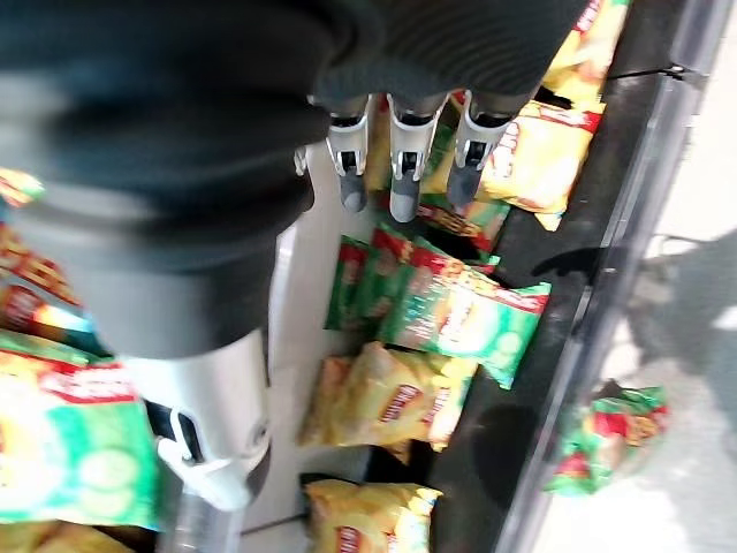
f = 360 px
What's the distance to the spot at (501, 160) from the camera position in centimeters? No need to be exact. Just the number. 45
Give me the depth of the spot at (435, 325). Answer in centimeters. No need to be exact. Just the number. 50
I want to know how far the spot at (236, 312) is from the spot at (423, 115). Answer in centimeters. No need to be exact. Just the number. 12
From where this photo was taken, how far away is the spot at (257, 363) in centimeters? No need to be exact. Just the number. 7
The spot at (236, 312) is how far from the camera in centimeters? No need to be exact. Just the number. 6
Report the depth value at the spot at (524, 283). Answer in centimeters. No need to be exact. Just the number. 51
